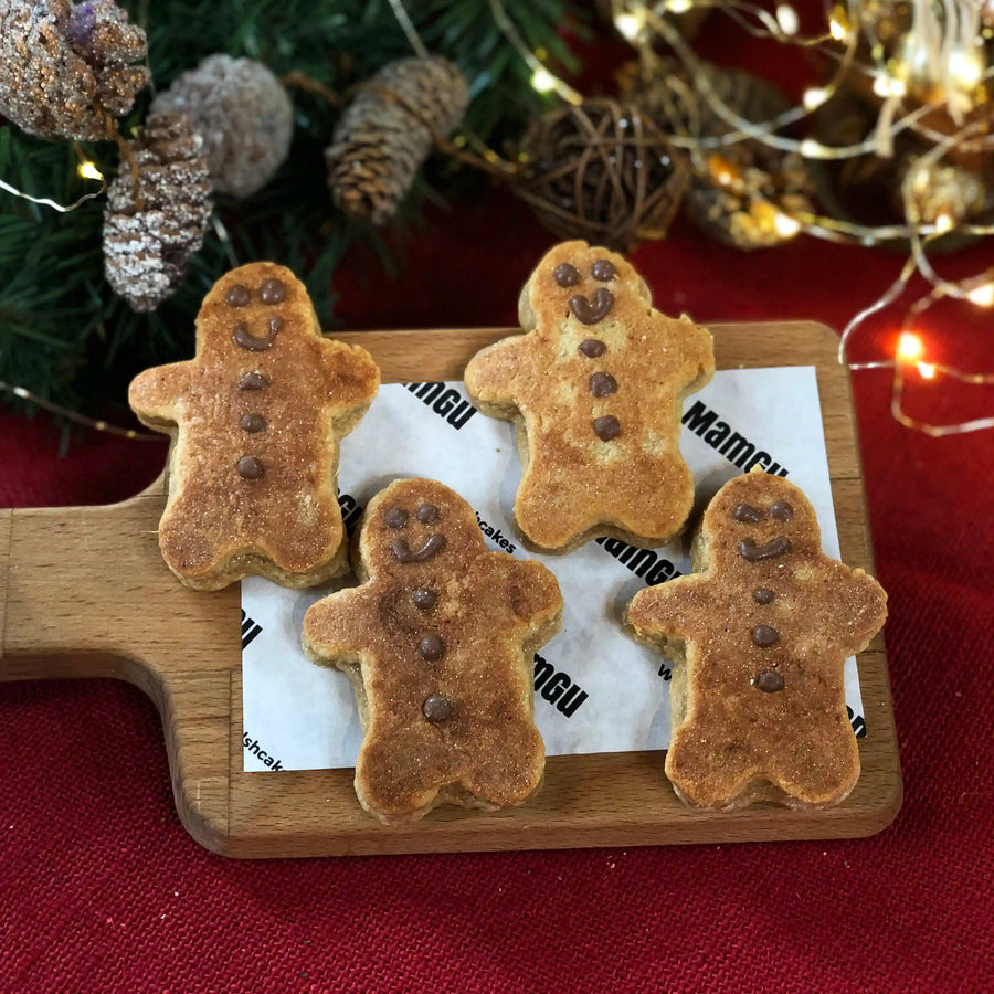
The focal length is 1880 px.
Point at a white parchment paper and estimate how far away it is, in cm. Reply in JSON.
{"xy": [591, 579], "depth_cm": 57.1}
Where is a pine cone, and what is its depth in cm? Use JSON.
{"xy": [157, 213], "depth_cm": 55.7}
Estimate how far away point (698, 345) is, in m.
0.575
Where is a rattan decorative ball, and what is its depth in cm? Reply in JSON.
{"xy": [602, 175], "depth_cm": 61.8}
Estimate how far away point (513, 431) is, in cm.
58.5
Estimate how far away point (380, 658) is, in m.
0.542
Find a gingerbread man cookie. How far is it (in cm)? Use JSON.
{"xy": [436, 655], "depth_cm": 54.1}
